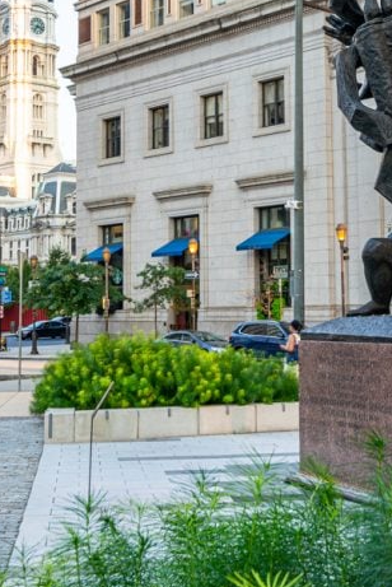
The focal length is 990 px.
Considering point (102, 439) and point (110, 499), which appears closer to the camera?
point (110, 499)

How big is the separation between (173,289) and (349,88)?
113ft

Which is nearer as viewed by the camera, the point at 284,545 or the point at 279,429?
the point at 284,545

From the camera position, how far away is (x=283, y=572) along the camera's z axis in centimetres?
268

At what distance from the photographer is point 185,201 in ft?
157

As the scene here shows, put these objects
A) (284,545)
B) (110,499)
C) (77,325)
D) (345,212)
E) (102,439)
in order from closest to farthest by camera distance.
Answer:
(284,545)
(110,499)
(102,439)
(345,212)
(77,325)

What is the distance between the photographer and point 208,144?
46.3 metres

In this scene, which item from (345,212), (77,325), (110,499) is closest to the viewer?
(110,499)

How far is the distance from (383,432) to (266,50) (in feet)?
120

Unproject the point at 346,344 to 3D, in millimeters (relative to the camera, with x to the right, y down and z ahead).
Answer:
(1529, 509, 10029)

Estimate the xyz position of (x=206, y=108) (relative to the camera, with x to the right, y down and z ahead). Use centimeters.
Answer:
(53, -893, 4720)

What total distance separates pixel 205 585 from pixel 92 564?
0.55m

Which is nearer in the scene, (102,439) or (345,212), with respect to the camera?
(102,439)

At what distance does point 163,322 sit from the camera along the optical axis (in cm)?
4880

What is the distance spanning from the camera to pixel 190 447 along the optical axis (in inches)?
607

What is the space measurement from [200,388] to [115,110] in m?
37.3

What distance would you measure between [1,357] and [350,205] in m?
21.7

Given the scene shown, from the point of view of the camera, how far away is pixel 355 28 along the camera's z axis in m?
11.2

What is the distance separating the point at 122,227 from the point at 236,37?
41.2ft

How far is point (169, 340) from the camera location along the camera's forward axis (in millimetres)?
38410

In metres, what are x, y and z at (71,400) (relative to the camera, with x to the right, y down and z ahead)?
(-2.19, 1.88, 17.75)

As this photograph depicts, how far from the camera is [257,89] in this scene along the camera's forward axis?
4399 centimetres

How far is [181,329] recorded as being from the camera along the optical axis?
47.9 meters
